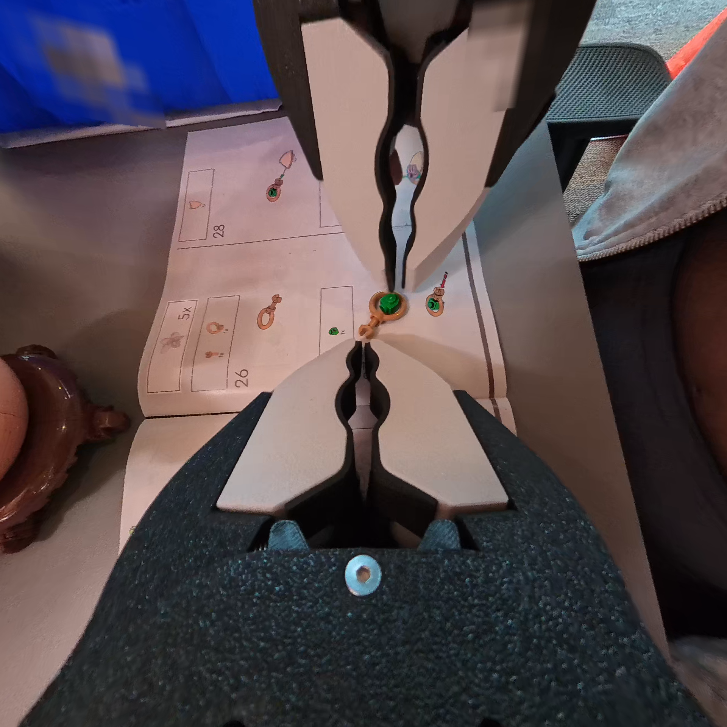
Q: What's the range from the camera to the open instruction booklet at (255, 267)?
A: 17.3 cm.
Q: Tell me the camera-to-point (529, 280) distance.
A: Looks like 15.6 cm.
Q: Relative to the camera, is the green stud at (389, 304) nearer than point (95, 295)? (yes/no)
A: yes
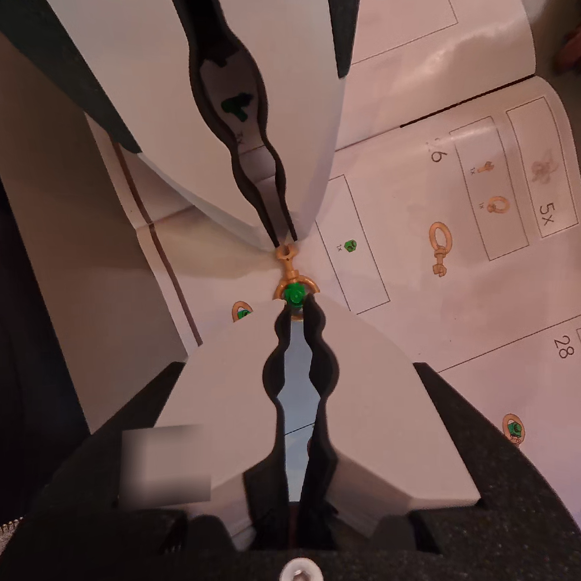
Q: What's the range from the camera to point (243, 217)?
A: 12.9 cm.
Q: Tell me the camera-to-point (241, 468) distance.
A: Looks like 6.5 cm.
